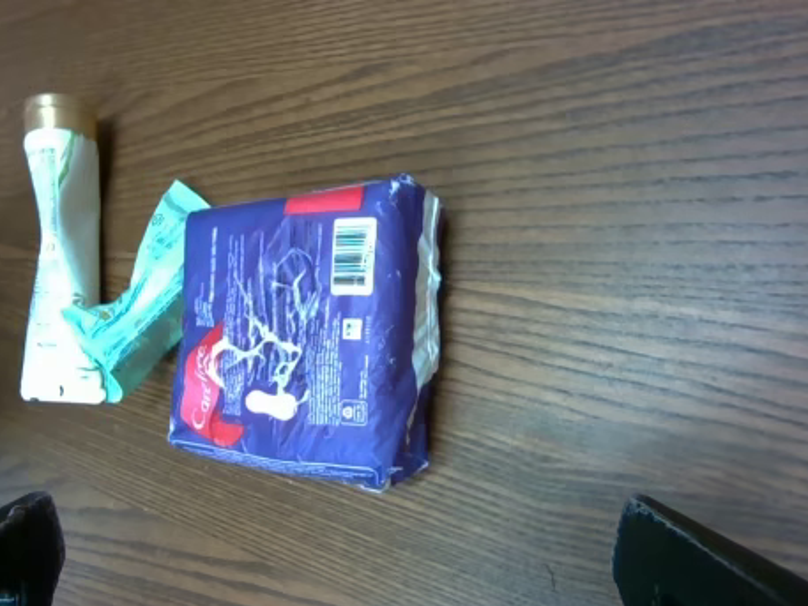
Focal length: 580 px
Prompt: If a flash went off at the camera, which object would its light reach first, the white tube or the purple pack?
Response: the purple pack

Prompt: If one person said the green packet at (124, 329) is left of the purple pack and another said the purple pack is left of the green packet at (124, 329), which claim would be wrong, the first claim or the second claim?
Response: the second claim

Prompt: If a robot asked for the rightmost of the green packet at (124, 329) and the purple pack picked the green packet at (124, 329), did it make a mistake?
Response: yes

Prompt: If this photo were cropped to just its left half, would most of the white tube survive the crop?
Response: yes

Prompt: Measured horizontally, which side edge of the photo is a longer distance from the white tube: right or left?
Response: right

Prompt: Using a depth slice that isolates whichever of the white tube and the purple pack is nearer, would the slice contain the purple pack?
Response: yes

